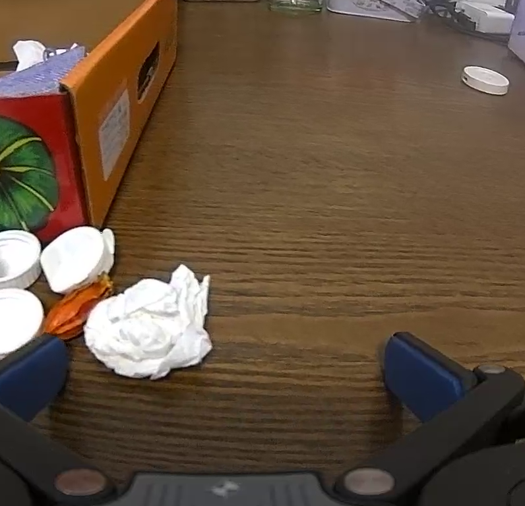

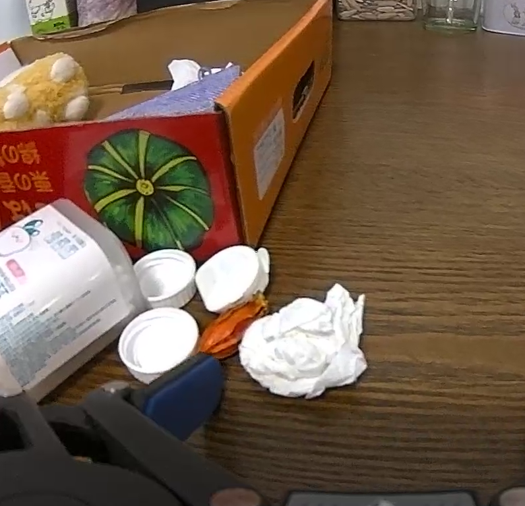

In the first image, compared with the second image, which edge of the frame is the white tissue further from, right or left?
right

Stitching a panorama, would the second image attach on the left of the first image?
yes

